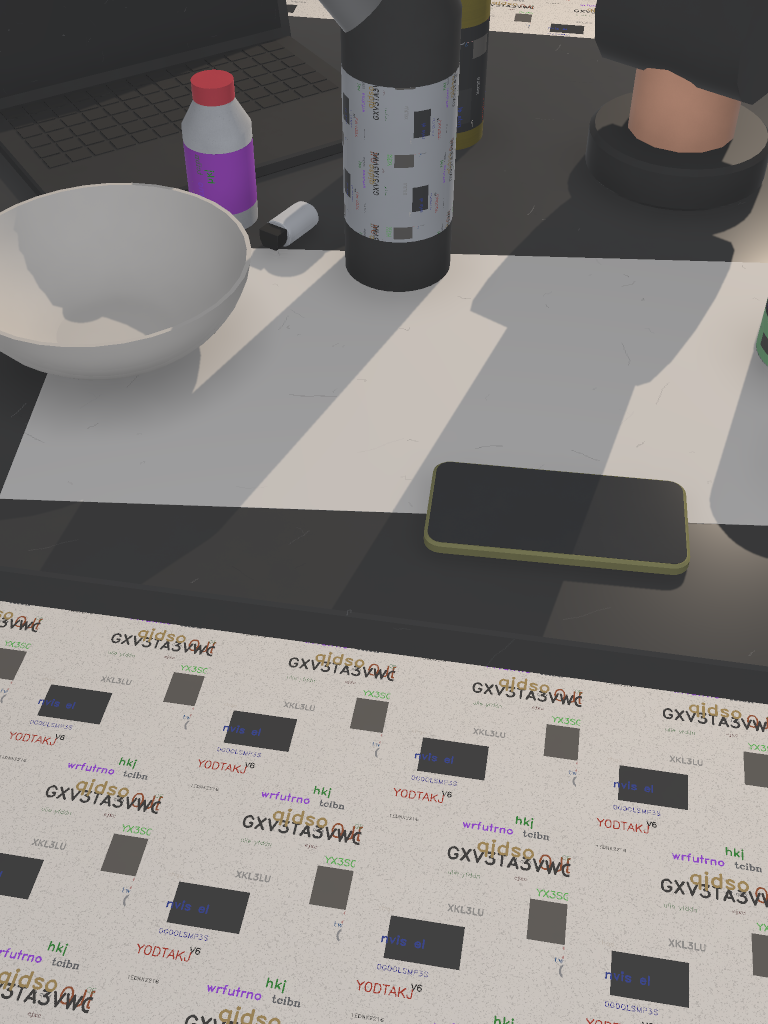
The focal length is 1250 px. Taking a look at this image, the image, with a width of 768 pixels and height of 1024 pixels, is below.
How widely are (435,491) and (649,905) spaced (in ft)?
2.763

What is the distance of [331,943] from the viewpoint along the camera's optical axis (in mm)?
1346

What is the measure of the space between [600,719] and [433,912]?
339 millimetres

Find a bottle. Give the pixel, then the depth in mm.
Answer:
(220,146), 882 mm

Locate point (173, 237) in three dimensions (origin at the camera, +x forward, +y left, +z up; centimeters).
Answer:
(86.9, 14.7, 19.1)

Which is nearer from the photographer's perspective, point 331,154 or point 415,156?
point 415,156

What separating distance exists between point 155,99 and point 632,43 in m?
0.404

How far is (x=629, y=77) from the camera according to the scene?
3.680 ft

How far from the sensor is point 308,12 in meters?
3.120

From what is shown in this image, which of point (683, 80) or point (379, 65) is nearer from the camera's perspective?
point (379, 65)

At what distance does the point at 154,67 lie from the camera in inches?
43.35

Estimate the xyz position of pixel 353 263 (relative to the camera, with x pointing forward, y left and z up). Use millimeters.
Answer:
(879, 22, 175)

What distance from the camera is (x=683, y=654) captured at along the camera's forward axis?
64.1 centimetres

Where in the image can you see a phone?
(558, 518)

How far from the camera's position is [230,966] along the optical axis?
4.354 ft

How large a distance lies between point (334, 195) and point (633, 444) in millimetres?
351

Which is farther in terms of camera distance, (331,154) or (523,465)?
(331,154)

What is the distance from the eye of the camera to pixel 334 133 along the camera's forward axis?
1019 mm

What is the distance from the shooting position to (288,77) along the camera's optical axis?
3.576 feet
